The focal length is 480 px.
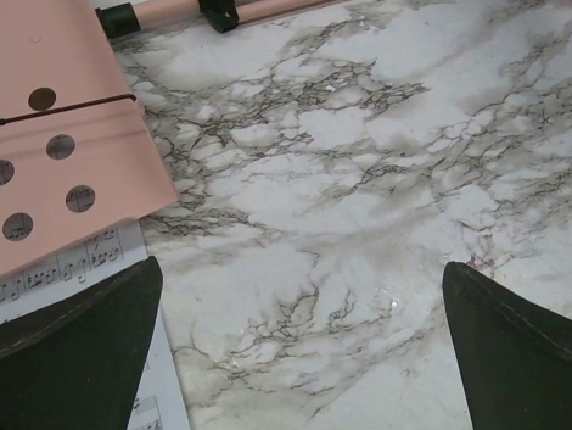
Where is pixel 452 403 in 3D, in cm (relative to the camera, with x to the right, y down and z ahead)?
(11.5, 13.1, 32.2)

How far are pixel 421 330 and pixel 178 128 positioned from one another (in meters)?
0.255

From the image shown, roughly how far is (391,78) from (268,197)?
0.166 metres

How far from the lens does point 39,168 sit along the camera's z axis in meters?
0.339

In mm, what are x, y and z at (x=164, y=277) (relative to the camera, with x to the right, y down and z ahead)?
(-88, 45, 357)

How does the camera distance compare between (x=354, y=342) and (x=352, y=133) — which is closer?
(x=354, y=342)

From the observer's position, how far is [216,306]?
348mm

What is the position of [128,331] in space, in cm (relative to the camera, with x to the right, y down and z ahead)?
(-4.1, 3.0, 12.7)

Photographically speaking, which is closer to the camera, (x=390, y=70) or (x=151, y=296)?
(x=151, y=296)

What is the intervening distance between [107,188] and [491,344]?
284mm

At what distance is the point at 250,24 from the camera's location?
45.7cm

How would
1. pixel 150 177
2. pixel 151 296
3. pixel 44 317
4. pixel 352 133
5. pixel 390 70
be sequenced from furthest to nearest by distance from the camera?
pixel 390 70
pixel 352 133
pixel 150 177
pixel 151 296
pixel 44 317

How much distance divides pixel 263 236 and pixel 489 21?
325 mm

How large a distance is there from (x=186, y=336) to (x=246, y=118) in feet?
0.613

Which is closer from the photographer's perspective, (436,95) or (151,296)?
(151,296)

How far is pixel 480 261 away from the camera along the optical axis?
1.193 ft

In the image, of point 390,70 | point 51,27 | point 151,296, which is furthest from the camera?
point 390,70

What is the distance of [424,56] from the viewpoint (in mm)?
447

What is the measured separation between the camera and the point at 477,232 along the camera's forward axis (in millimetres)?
373

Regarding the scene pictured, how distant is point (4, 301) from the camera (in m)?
0.349

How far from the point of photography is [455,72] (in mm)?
440

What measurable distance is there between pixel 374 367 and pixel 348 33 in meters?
0.309

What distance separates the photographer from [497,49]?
45.2 centimetres
